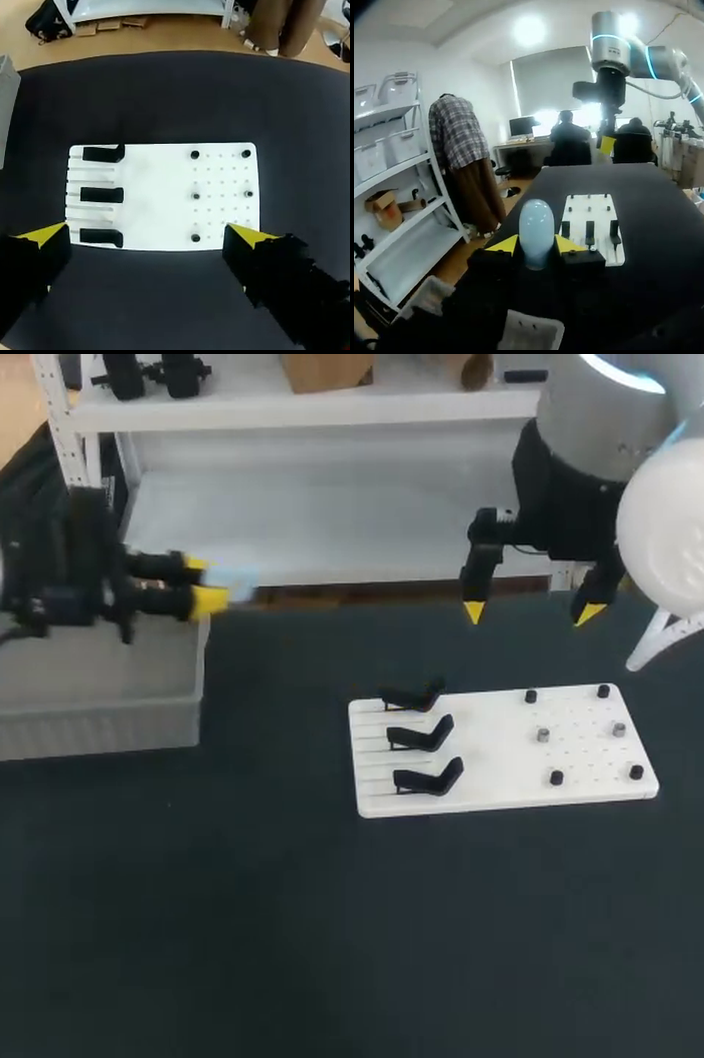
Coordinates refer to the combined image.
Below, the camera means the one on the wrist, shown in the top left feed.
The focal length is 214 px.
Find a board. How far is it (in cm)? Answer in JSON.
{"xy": [166, 171], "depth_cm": 30.9}
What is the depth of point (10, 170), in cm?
33.7
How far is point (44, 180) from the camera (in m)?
0.33
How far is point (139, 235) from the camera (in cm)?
28.9
